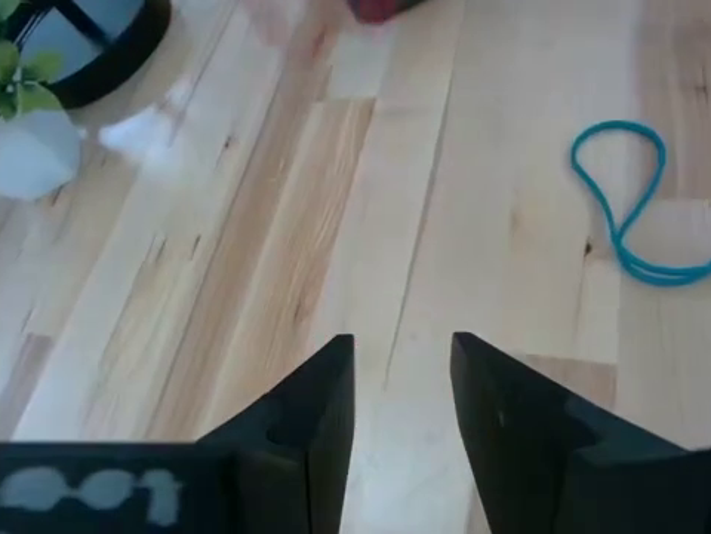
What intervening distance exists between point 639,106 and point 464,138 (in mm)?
82

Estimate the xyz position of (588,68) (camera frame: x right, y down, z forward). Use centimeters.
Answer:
(11.9, -10.1, 24.3)

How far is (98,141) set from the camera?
39.0 centimetres

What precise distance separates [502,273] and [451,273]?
0.023 metres

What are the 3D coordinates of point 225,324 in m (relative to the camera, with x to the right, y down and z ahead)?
(-0.069, 0.031, 0.258)

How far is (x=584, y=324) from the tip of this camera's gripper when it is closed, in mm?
113

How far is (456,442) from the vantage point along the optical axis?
188mm

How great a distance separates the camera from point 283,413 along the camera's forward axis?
0.069 metres

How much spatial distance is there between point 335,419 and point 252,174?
0.824 feet

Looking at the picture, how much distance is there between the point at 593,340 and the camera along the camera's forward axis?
0.186m

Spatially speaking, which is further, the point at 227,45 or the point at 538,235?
the point at 227,45

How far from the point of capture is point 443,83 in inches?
10.86

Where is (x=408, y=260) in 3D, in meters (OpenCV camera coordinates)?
(0.026, -0.003, 0.233)

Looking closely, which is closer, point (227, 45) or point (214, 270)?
point (214, 270)

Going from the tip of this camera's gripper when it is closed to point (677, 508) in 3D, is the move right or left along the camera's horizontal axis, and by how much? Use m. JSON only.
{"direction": "right", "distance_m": 0.017}

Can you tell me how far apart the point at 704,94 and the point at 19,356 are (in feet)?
1.346

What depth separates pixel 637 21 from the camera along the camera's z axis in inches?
9.61

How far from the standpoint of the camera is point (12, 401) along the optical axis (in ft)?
0.967

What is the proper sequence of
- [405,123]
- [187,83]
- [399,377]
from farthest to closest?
[187,83]
[405,123]
[399,377]

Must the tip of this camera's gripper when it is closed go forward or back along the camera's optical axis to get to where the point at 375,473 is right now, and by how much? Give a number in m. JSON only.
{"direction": "forward", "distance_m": 0.085}

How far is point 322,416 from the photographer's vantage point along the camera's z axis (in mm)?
67

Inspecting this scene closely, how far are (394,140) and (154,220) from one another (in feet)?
0.549

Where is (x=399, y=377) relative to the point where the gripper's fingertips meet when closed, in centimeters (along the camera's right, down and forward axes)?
(0.7, 2.8, 10.0)

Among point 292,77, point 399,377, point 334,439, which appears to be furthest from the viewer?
point 292,77

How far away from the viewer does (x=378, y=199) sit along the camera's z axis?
0.257 m

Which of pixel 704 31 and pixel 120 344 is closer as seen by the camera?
pixel 704 31

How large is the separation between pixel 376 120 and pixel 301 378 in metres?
0.228
